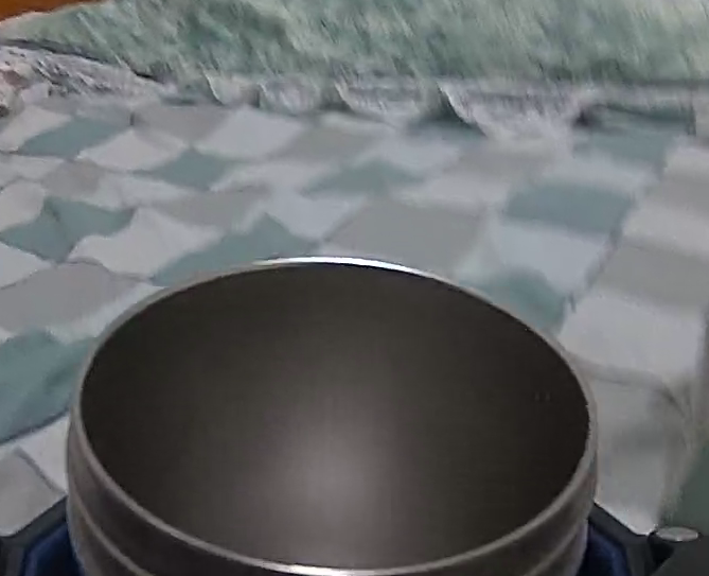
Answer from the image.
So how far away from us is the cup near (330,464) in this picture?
139 mm.
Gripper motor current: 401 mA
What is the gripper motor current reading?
The gripper motor current is 401 mA.
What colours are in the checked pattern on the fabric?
White, grey and muted green
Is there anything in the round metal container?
No, it looks empty.
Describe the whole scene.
A round metal container with a shiny rim fills the lower part of the view, with dark parts of the gripper on either side of it. Behind it is a slightly wrinkled fabric with a checked pattern, and a fuzzy green textile lies along the top.
